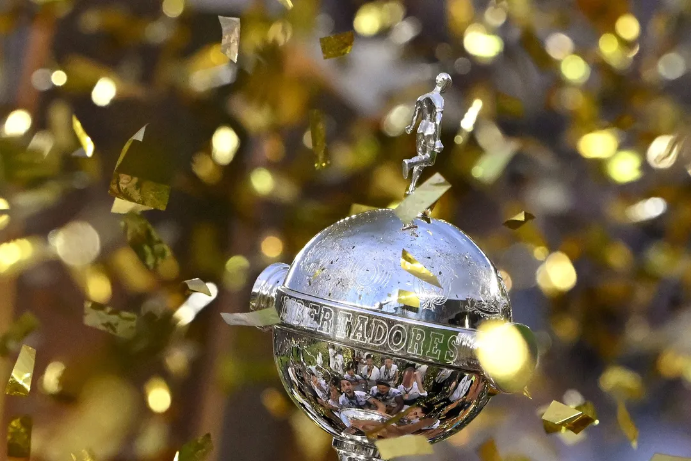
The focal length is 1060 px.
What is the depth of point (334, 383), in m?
1.114
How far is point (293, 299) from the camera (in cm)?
114.0
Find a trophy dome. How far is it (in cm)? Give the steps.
Location: (382, 274)
Edge pixels: (298, 253), (506, 290)
Apparent span = √((506 − 298)² + (290 − 253)²) = 211 px
Physical span ≈ 22.5 cm
Distance = focal length × physical span ÷ apparent span = 1060 × 22.5 ÷ 211 = 113.0 cm
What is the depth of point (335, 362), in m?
1.104
